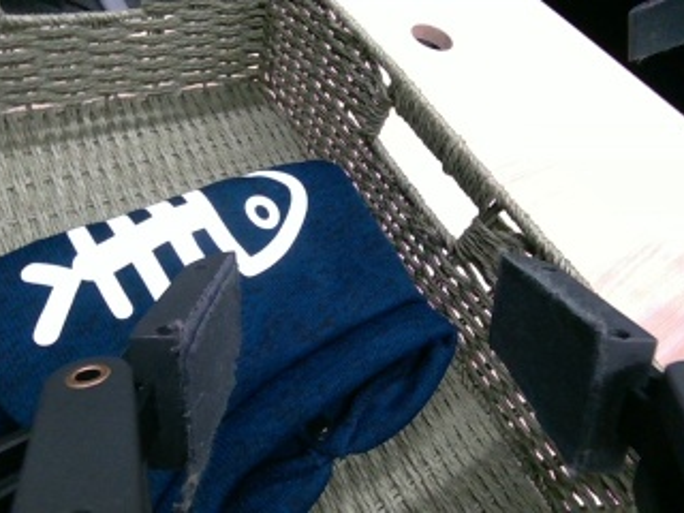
**Question:** Can the camera see the cloth right now? True or false?
**Answer:** True.

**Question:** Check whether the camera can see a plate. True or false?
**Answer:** False.

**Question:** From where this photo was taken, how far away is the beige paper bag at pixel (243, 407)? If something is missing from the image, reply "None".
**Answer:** None

